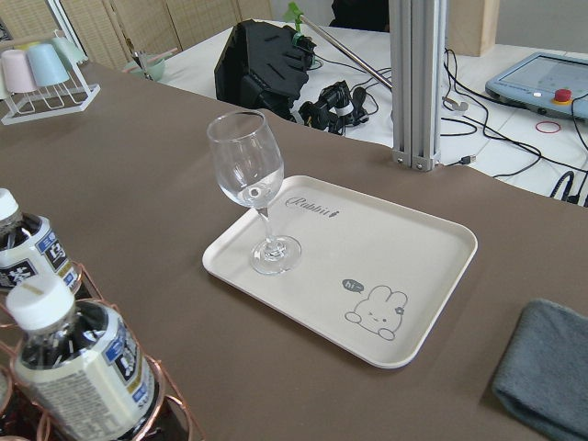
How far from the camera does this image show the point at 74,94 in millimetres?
1147

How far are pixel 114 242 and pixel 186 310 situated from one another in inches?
8.16

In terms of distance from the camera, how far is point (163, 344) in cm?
49.5

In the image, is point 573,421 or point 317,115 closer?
point 573,421

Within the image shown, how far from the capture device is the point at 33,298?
9.16 inches

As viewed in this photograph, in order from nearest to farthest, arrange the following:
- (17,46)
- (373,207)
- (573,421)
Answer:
(573,421) < (373,207) < (17,46)

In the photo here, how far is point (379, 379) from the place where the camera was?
41.8cm

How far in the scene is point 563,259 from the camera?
1.582 feet

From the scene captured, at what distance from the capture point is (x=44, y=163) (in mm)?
891

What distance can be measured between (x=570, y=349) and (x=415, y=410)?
15.6 cm

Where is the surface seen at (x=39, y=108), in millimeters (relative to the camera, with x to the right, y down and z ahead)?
(-674, -290, 1115)

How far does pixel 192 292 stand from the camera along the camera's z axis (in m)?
0.548

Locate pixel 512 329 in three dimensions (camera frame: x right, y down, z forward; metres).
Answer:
(0.221, 0.112, 0.432)

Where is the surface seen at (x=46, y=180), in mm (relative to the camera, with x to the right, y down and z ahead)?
(-490, -76, 836)

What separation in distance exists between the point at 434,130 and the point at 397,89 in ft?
0.255

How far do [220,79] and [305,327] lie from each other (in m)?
0.712

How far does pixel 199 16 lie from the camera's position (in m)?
2.218

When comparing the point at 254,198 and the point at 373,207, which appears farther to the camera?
the point at 373,207

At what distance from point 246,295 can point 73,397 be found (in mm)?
287

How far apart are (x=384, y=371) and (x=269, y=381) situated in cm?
11.7

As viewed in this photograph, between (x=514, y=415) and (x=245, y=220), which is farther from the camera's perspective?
(x=245, y=220)

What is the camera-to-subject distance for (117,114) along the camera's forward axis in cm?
101.2

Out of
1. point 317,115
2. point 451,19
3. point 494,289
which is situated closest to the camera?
point 494,289
